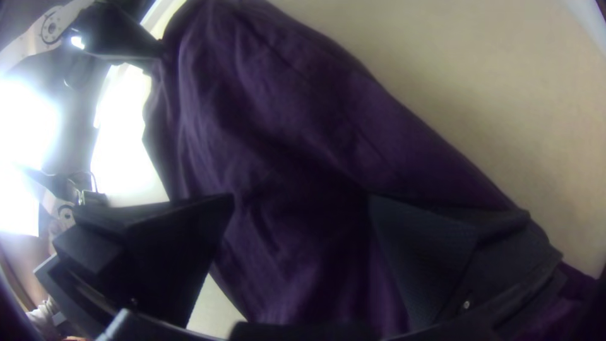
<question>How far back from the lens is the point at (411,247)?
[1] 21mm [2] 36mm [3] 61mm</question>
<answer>3</answer>
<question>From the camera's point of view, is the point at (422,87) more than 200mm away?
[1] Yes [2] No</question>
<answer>2</answer>
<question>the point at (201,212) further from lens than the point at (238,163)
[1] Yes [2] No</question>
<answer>2</answer>
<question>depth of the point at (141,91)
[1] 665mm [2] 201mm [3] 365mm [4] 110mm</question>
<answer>2</answer>
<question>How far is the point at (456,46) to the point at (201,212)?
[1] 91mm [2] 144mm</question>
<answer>2</answer>
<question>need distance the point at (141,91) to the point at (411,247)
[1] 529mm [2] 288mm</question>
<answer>2</answer>
